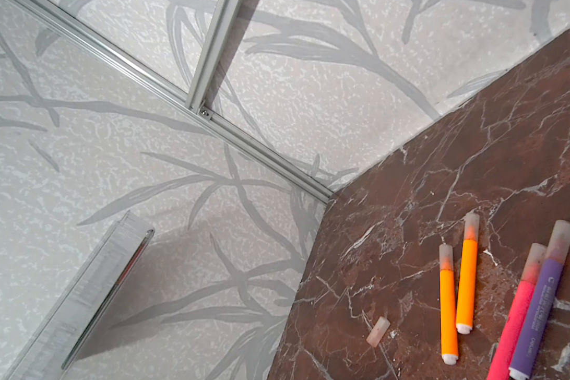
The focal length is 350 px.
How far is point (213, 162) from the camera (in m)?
0.848
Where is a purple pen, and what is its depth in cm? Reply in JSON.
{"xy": [520, 369], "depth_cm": 28.1}
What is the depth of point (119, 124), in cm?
76.3
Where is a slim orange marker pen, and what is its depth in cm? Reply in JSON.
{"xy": [472, 221], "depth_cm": 41.1}
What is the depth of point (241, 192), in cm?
86.7
